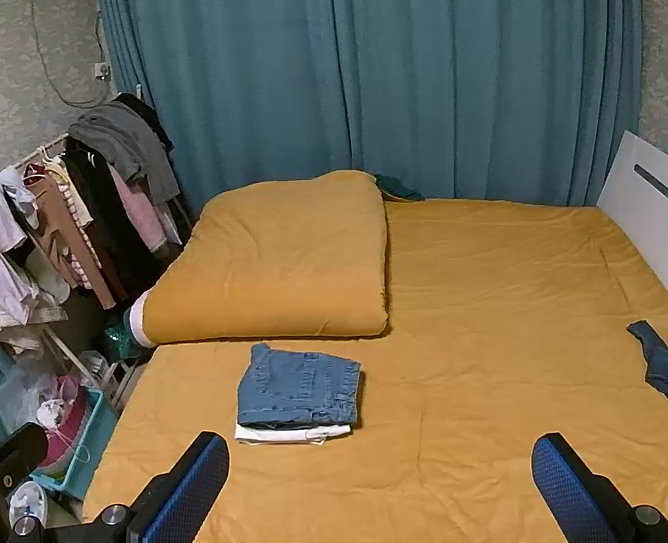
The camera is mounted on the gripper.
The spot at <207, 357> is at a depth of 118 cm.
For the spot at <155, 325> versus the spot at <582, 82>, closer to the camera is the spot at <155, 325>.
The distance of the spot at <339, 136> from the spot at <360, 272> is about 108 cm.
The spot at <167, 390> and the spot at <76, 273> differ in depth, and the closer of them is the spot at <167, 390>.
